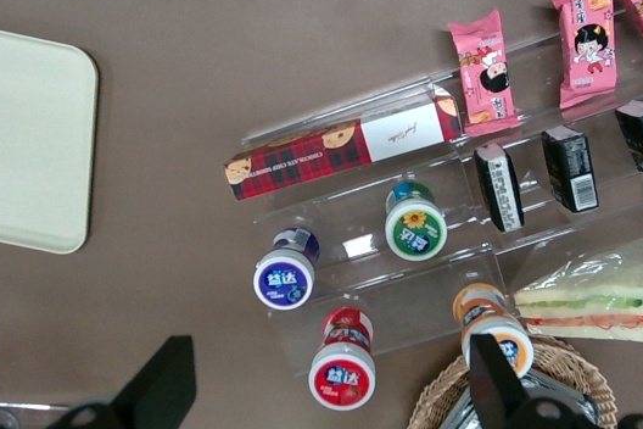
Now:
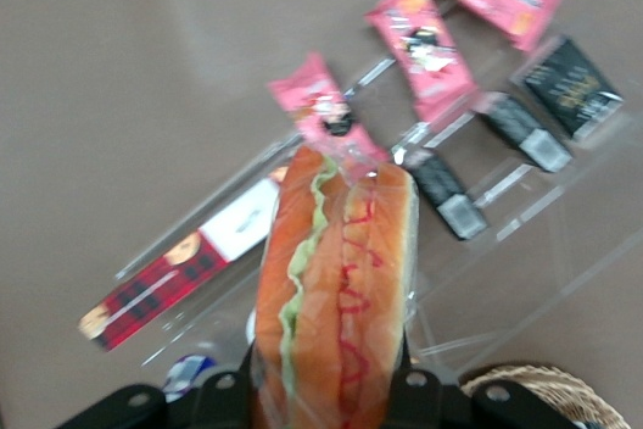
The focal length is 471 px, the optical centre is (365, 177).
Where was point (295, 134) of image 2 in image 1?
[442, 73]
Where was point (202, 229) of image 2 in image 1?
[360, 126]
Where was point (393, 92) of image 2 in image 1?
[532, 69]
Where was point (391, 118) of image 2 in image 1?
[521, 90]
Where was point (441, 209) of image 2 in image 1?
[573, 181]
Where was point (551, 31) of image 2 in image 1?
out of view
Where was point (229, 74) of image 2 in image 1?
[404, 1]
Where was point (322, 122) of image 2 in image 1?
[481, 73]
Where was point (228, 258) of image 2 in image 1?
[370, 159]
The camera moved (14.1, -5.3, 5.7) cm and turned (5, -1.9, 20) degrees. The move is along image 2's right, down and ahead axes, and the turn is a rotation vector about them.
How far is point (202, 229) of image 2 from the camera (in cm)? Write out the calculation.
In image 1: (360, 126)
Lens distortion: small
Corrected for the turn = (360, 126) rotated by (-5, 1.9, -20) degrees = (365, 169)
Parallax in x = 365 - 202 = 163 px
Pixels from centre = 365 - 365 = 0 px
Depth = (focal length × move right - pixels from centre × move ahead) / parallax = (471 × 14.1 - 0 × 5.7) / 163 = (6641.1 - 0) / 163 = 6641.1 / 163 = 40.7 cm
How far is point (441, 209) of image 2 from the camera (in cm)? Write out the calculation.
In image 1: (573, 181)
Lens distortion: small
Corrected for the turn = (573, 181) rotated by (-5, 1.9, -20) degrees = (587, 147)
Parallax in x = 587 - 441 = 146 px
Pixels from centre = 587 - 365 = 222 px
Depth = (focal length × move right - pixels from centre × move ahead) / parallax = (471 × 14.1 - 222 × 5.7) / 146 = (6641.1 - 1265.4) / 146 = 5375.7 / 146 = 36.8 cm
